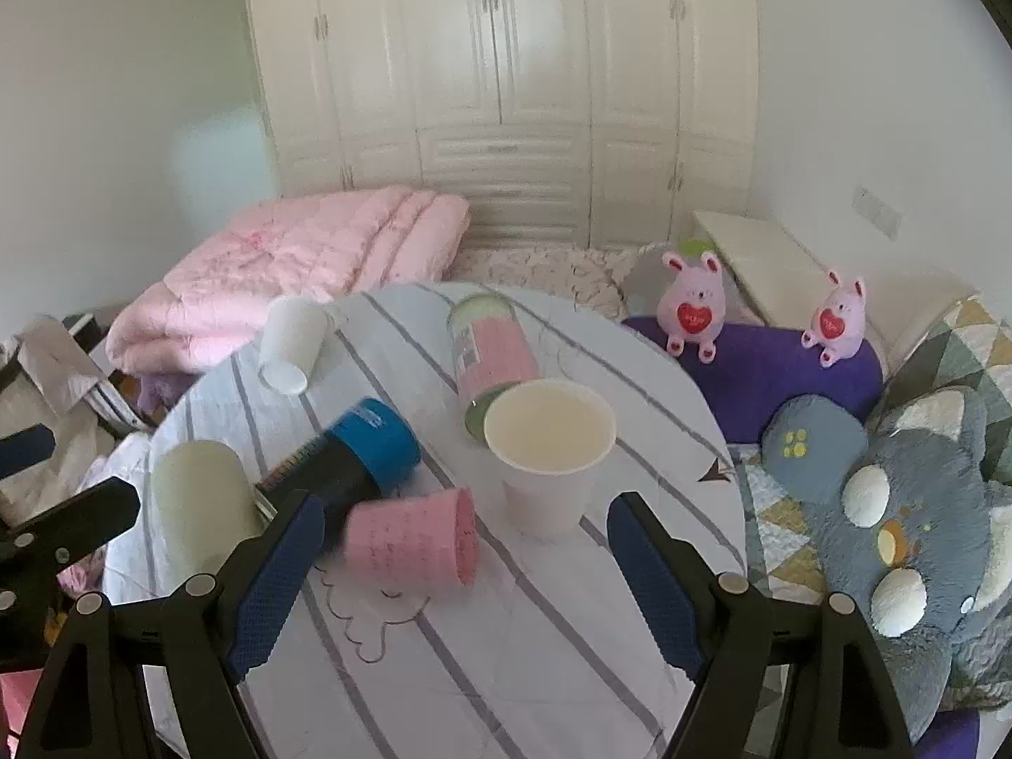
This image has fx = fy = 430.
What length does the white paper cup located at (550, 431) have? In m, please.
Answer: about 0.092 metres
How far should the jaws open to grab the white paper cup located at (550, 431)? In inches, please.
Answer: about 2.6 inches
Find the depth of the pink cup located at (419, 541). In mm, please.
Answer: about 219 millimetres
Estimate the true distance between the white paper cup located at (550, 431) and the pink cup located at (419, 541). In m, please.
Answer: about 0.092 metres
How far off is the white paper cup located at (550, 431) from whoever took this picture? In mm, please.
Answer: about 229 millimetres
